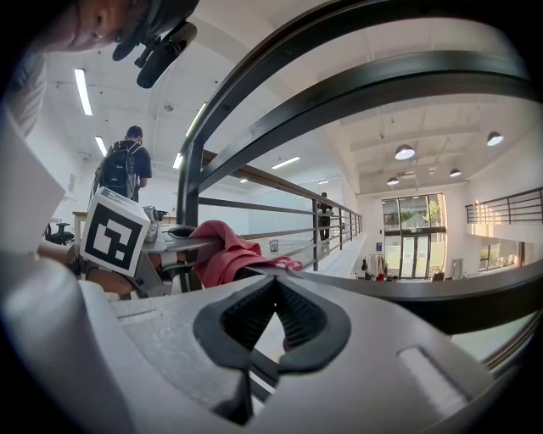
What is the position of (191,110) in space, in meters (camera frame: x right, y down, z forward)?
(-1.924, -2.372, 2.137)

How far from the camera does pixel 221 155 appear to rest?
200 mm

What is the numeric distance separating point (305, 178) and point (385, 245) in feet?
16.92

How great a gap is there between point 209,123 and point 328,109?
33.2 cm

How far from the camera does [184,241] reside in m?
0.15

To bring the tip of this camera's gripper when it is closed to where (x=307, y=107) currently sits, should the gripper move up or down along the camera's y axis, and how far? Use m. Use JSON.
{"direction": "up", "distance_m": 0.154}

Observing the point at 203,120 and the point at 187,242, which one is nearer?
the point at 187,242

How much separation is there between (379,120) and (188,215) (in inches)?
161.45

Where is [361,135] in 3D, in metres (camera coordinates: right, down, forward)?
(2.405, -2.236, 2.889)

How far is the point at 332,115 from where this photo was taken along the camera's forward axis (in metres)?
0.10

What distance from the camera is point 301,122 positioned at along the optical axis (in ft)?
0.38

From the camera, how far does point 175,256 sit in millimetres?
136

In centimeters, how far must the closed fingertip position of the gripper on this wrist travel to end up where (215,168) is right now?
20.0

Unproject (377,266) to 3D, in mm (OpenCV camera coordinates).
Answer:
(4845, 2503, 4949)

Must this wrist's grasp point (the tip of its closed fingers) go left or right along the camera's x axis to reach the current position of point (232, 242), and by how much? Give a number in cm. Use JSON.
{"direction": "left", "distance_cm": 5.9}

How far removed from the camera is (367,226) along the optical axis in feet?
18.46

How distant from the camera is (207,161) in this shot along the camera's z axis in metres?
0.52

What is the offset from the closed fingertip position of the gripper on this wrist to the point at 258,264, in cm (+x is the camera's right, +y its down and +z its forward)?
(-1.6, 1.3, 5.6)

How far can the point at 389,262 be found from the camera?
15.958 feet

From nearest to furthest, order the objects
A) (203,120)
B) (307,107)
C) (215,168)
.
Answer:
1. (307,107)
2. (215,168)
3. (203,120)

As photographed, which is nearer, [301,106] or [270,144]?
[301,106]

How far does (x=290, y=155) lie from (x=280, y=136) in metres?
4.27

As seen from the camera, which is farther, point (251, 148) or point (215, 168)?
point (215, 168)

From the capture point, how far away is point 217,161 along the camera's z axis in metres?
0.21

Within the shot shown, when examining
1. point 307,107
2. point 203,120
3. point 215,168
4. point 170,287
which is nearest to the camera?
point 307,107

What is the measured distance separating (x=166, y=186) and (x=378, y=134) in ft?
25.63

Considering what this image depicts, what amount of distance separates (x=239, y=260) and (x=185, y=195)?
305 millimetres
